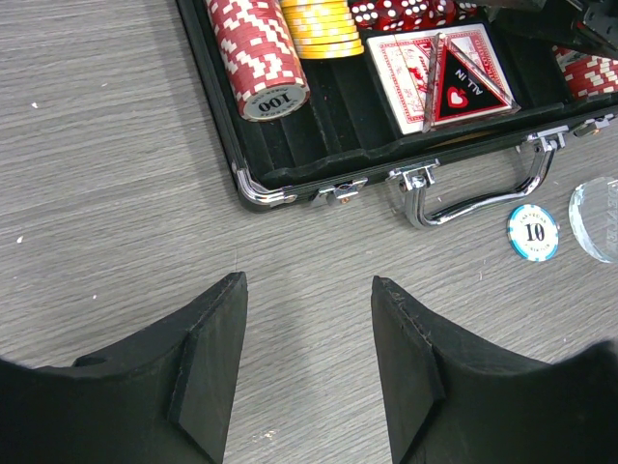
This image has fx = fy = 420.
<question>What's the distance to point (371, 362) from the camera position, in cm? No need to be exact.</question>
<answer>24cm</answer>
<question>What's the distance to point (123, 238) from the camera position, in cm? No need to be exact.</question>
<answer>22cm</answer>
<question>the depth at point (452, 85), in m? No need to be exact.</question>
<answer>0.25m</answer>
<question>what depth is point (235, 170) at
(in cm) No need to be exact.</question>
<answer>21cm</answer>
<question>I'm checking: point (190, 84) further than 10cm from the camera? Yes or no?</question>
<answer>yes</answer>
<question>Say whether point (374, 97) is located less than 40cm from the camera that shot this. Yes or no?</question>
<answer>yes</answer>
